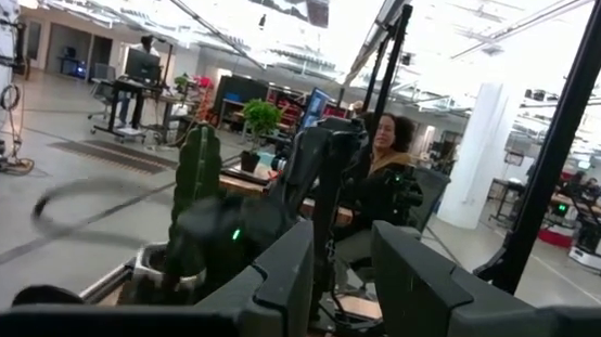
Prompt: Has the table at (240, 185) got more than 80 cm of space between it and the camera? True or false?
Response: true

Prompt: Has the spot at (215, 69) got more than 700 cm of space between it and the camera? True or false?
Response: false

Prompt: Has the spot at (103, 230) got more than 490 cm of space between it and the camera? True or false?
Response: false

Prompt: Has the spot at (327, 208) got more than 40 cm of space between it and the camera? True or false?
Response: true

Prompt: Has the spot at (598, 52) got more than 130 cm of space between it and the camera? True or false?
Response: false

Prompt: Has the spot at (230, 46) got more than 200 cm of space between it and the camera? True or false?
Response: true

